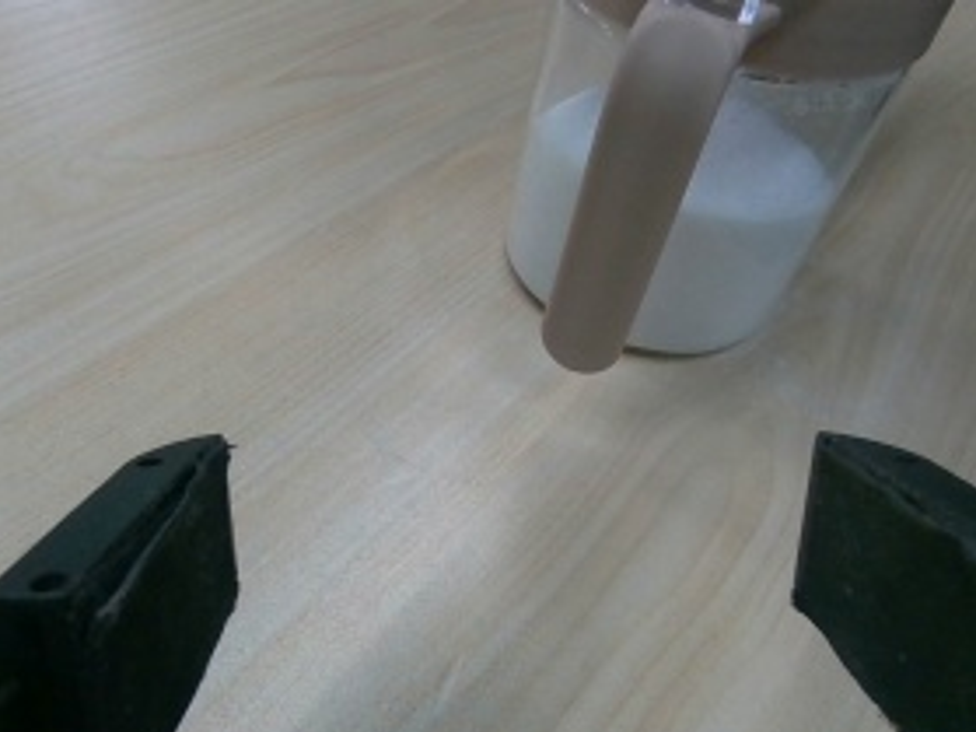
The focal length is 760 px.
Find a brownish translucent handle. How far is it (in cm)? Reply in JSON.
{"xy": [683, 54], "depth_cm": 11.9}
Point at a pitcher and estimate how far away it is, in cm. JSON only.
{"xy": [708, 99], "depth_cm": 12.1}
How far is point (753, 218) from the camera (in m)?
0.169
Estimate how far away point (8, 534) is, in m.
0.146
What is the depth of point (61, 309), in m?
0.185
